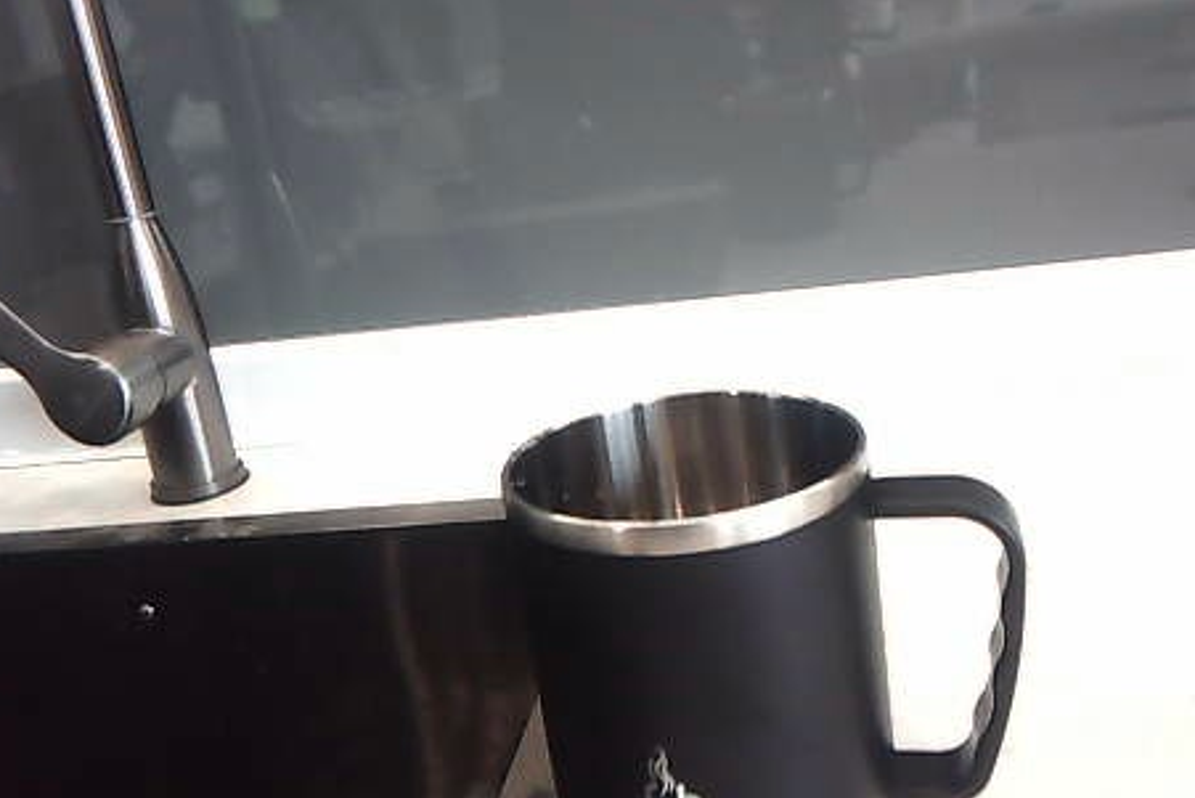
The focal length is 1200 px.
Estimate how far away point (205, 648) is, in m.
0.546
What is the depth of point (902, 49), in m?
0.575
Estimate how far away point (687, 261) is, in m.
0.623
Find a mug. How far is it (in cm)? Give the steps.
Position in the image: (722, 669)
Edge pixels: (544, 709), (1023, 618)
Apparent size = sqrt((1023 - 544)^2 + (709 - 618)^2) = 488 px
Actual size: about 10.8 cm
Distance from the camera = focal length * actual size / apparent size = 1200 * 10.8 / 488 = 26.6 cm
